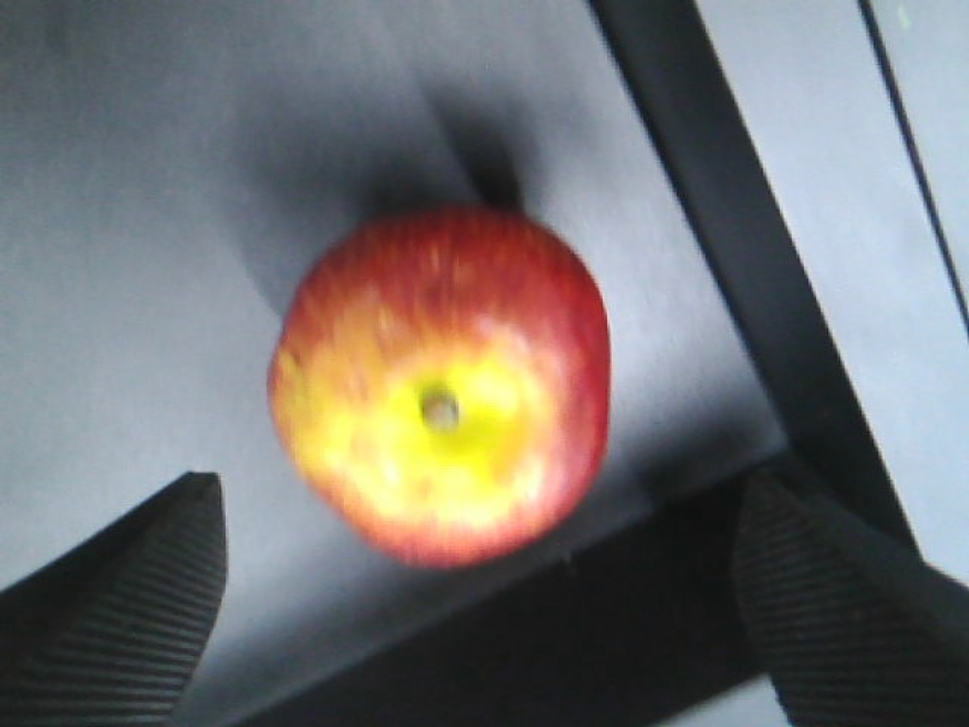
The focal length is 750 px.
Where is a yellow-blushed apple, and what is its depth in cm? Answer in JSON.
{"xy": [439, 370], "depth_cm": 13.1}
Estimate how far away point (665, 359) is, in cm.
21.1
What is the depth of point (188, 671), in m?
0.10
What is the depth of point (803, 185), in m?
0.15
